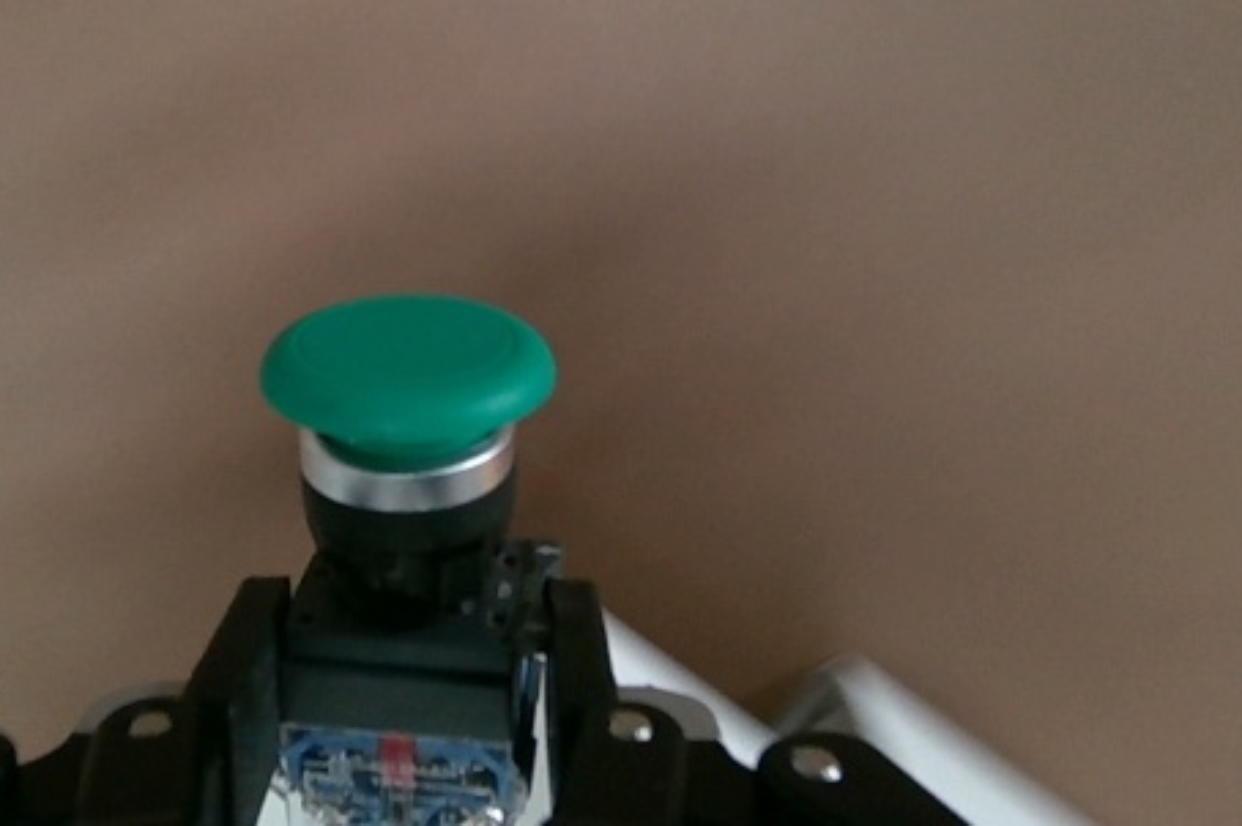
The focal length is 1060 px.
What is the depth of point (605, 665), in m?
0.131
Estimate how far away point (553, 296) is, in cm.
36.8
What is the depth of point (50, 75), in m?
0.366
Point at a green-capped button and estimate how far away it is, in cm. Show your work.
Location: (406, 378)
Opposite edges: (261, 382), (553, 382)
Size in the image = 553 - 261 = 292 px
True size ≈ 3.9 cm
Depth = focal length · true size / size in the image = 1060 · 3.9 / 292 = 14.2 cm
